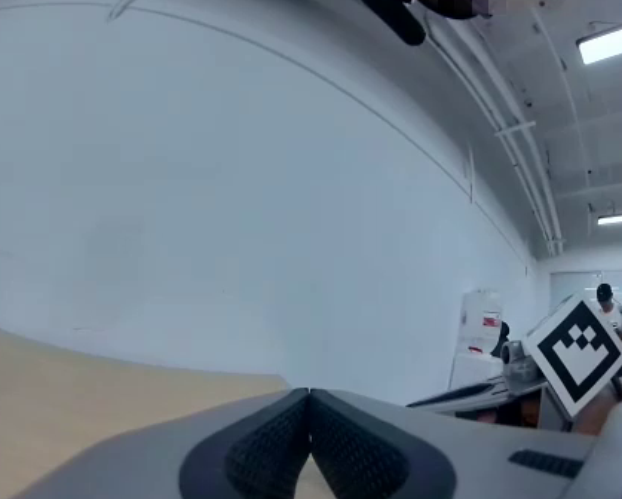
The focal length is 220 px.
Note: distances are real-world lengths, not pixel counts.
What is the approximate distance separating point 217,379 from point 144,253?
0.441 metres

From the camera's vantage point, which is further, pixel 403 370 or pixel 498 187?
pixel 498 187

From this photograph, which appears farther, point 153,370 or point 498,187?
point 498,187

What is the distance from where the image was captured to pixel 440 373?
1.240 metres

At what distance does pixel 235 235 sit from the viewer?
2.433 ft

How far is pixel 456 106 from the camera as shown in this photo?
2.052 meters

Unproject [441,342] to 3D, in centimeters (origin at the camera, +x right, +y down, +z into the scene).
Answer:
(86.7, 59.2, 127.2)

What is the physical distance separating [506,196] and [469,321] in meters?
2.297

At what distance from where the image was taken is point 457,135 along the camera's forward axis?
1.871 m

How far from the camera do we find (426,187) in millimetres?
1382

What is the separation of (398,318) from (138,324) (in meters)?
1.118

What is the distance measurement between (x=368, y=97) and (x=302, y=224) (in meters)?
0.997

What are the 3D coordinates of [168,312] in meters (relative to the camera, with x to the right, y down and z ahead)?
(-0.435, 0.183, 0.595)

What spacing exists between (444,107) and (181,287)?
101.34 inches

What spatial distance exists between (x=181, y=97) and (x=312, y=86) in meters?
0.630

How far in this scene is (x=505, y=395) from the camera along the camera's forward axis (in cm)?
12.1

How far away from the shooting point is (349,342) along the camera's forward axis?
2.958 ft

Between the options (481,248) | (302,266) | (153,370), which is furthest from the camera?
(481,248)

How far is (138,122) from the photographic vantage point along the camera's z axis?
62.3 cm

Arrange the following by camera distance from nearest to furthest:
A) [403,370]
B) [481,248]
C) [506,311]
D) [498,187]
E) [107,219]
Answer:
[107,219], [403,370], [481,248], [506,311], [498,187]

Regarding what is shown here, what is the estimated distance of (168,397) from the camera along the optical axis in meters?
0.387

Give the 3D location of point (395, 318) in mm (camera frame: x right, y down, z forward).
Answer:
(435, 346, 1066)

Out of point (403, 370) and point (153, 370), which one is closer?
point (153, 370)
